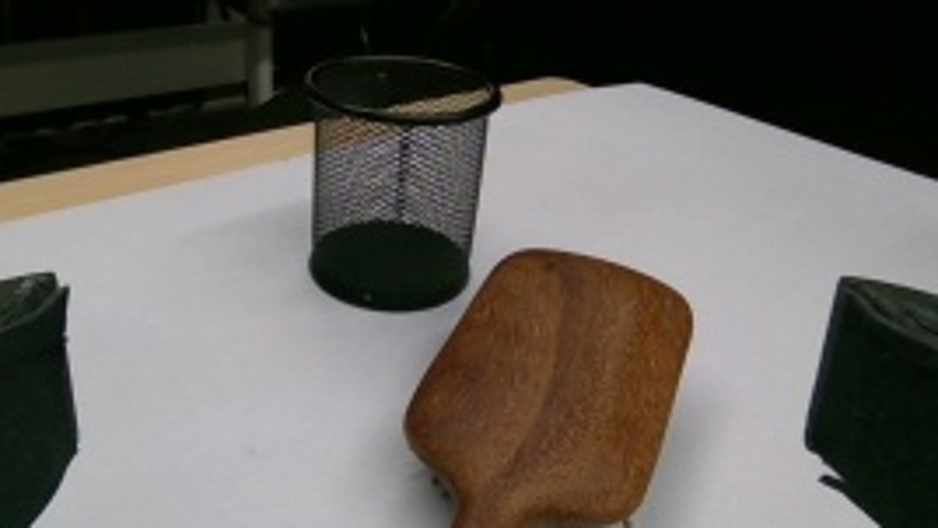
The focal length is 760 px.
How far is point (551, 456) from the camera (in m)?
0.234
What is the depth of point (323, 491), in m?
0.266
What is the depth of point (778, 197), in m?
0.516
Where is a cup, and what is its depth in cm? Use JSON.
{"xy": [379, 246], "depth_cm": 34.8}
